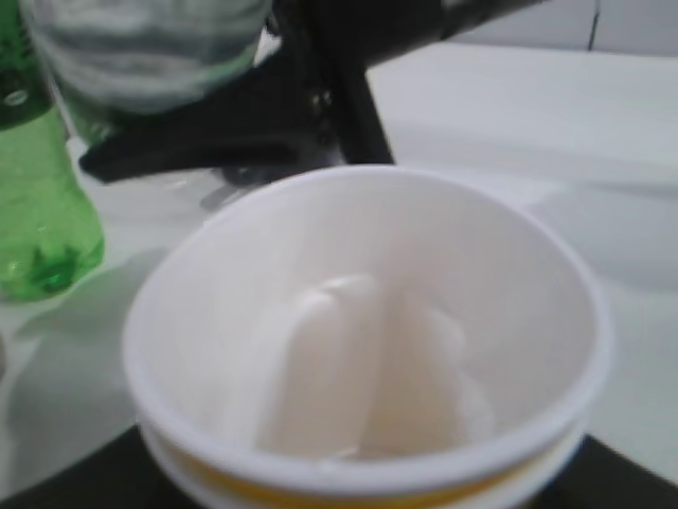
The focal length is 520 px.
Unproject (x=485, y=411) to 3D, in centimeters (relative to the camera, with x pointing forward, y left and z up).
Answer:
(9.2, -2.6, -3.1)

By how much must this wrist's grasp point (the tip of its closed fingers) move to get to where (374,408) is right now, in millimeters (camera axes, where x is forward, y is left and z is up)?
(1, -6, -8)

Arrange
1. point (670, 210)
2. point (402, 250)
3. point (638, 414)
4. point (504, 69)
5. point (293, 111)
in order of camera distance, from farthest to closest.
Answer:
1. point (504, 69)
2. point (670, 210)
3. point (638, 414)
4. point (293, 111)
5. point (402, 250)

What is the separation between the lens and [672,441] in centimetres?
19.8

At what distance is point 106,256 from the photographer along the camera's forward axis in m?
0.312

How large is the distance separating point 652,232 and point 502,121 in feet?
0.595

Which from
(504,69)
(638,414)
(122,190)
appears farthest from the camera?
(504,69)

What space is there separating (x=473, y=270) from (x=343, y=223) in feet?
0.092

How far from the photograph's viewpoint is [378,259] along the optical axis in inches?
4.49

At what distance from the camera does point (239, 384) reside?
0.099 metres

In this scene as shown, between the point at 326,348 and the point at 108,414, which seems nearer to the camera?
the point at 326,348

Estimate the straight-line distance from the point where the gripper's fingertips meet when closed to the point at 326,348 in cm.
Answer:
0.9

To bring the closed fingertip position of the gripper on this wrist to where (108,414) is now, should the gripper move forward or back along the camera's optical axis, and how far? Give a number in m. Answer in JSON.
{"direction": "forward", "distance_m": 0.095}

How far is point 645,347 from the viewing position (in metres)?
0.237

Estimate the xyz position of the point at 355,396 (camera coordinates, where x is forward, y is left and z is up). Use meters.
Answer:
(0.122, -0.004, -0.037)

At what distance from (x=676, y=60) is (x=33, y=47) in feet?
1.969

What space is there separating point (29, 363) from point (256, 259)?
0.194 m

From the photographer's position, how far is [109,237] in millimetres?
330

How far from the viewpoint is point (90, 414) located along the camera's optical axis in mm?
216

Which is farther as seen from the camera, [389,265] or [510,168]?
[510,168]

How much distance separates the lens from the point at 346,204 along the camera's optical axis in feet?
0.356

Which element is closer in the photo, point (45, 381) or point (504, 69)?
point (45, 381)

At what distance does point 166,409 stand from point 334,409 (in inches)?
2.50

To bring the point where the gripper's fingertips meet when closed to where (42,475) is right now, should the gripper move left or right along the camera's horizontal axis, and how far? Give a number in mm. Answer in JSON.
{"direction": "left", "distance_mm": 110}

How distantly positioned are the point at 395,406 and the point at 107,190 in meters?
0.327

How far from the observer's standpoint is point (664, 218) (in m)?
0.319

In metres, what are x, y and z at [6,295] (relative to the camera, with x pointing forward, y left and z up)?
(0.281, 0.178, -0.031)
